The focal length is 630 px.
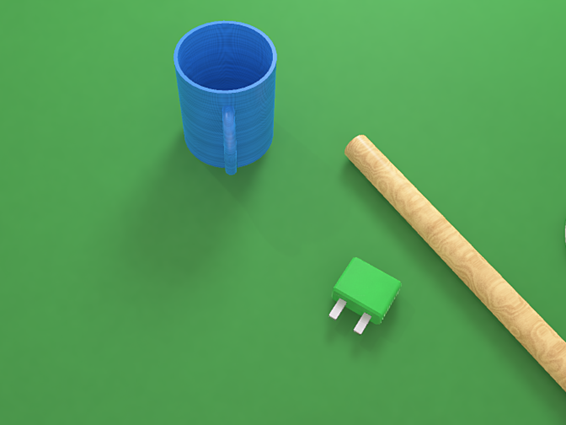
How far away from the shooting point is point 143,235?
1.753 feet

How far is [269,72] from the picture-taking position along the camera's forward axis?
509 mm

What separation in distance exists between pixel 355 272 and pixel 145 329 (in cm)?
17.0

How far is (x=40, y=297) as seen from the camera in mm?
500

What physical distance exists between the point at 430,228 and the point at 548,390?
0.151 m

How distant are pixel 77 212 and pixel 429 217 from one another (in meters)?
0.301

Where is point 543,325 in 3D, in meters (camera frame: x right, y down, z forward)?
(0.197, 0.085, 0.478)

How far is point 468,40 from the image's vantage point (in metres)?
0.683

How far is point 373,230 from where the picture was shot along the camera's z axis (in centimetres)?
54.7

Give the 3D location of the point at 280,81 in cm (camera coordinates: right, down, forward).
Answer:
(-0.2, -13.2, 63.8)

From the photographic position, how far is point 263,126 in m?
0.552

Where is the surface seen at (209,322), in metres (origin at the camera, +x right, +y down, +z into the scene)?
(-0.058, 0.086, 0.494)

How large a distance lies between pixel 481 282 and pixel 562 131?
0.703 feet

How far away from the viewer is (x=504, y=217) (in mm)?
560

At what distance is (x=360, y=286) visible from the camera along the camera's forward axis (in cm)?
49.6

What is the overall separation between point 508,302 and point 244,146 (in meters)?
0.253

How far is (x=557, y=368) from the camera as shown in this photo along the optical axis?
465 millimetres
